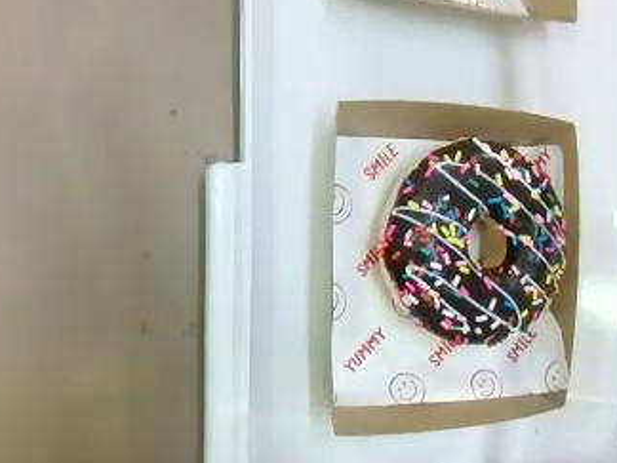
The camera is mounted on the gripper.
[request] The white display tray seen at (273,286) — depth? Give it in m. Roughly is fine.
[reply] 0.28 meters, roughly.
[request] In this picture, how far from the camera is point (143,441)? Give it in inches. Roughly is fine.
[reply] Point (143,441) sits about 11 inches away.
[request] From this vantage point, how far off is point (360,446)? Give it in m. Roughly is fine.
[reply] About 0.29 meters from the camera.
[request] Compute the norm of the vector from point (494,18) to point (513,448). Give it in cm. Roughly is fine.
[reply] It comes to 19 centimeters.
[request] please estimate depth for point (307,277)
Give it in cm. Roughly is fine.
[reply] 28 centimeters from the camera.
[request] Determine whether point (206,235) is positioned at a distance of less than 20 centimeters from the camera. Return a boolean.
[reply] False
